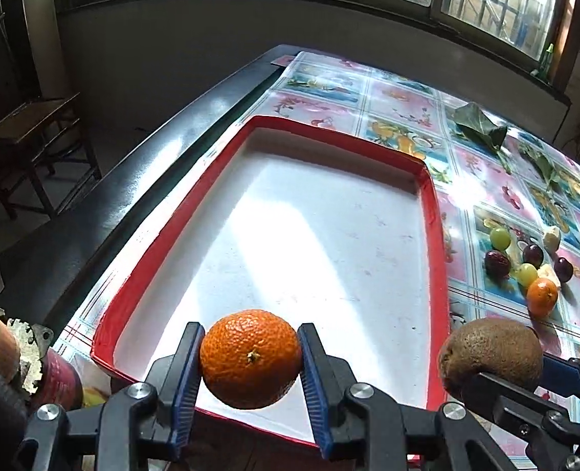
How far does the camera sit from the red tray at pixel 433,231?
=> 25.8cm.
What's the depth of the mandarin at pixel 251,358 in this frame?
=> 9.5cm.
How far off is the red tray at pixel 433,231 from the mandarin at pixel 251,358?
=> 21.9cm.
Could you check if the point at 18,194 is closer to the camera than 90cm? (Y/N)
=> N.
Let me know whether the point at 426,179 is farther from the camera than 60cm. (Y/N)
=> N.
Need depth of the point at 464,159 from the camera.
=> 41.1cm.
